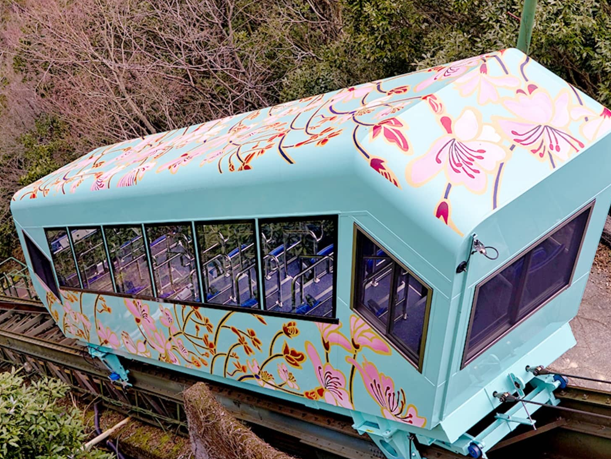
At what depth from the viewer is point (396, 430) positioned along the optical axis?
17.7ft

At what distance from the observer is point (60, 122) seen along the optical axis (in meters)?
19.4

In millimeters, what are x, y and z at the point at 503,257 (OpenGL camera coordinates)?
(1500, -210, -4493)

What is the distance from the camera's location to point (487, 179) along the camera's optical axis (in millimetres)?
4312

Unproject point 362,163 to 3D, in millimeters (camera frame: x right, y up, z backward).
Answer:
(428, 497, -4483)

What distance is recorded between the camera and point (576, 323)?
7.97 metres

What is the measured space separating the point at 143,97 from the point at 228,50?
2830 millimetres

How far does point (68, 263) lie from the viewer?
27.9 feet

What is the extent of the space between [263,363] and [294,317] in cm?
89

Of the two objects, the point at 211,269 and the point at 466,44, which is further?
the point at 466,44

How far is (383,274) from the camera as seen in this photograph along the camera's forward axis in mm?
4712

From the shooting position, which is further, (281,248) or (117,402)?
(117,402)

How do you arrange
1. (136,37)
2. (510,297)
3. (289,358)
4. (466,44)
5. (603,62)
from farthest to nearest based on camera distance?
(136,37) > (466,44) > (603,62) > (289,358) > (510,297)

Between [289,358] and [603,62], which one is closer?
[289,358]

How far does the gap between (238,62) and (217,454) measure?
11623 mm

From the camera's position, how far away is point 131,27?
16.8 m

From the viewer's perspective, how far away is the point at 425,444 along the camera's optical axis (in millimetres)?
5533

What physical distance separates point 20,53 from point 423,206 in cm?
1952

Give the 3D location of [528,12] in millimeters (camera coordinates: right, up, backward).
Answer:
(2560, 2477, -6823)

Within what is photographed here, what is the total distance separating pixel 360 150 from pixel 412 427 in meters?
2.45

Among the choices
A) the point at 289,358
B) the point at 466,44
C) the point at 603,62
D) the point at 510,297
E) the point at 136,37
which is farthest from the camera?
the point at 136,37

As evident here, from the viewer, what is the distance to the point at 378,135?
14.7 feet

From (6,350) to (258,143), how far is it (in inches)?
337
